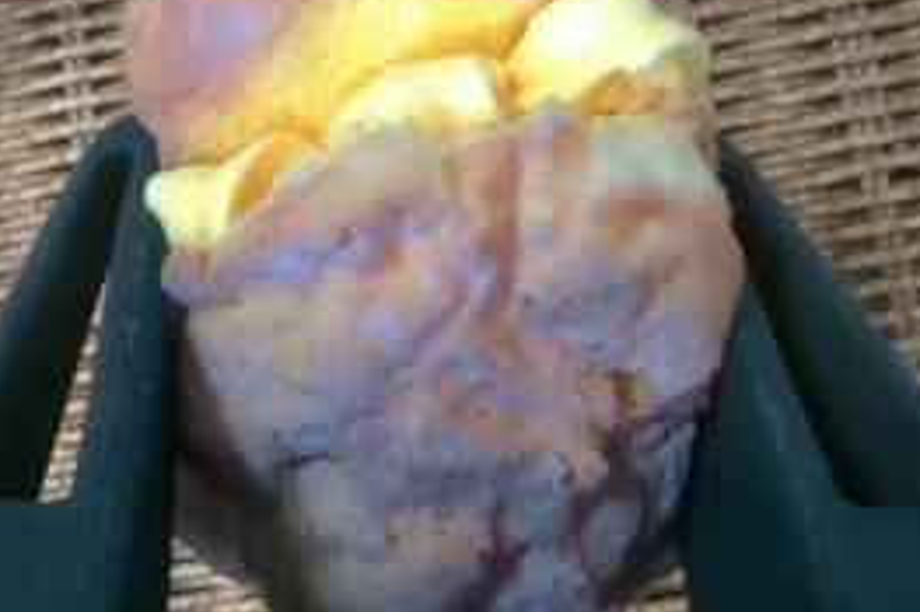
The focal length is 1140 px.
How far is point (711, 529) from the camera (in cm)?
10.6
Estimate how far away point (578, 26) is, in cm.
10.8
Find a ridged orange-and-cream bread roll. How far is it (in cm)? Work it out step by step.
Pixel: (418, 57)
Edges: (173, 295), (729, 229)
Apparent size = sqrt((729 - 173)^2 + (295 - 229)^2) = 560 px
Physical size ≈ 5.1 cm
Distance from the camera = focal length * physical size / apparent size = 1140 * 5.1 / 560 = 10.4 cm
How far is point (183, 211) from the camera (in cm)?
10.9
